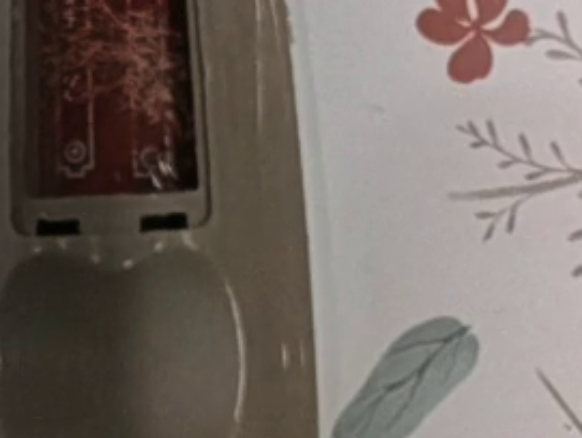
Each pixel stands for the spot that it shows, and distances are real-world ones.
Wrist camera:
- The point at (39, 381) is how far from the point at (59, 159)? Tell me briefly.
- 0.029 metres or so.
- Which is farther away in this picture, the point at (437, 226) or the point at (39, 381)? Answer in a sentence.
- The point at (437, 226) is further.
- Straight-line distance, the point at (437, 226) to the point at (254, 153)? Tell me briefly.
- ~0.033 metres
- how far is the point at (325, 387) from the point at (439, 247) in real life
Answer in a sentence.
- I'd say 0.026 metres.
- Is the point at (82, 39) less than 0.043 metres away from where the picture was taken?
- no
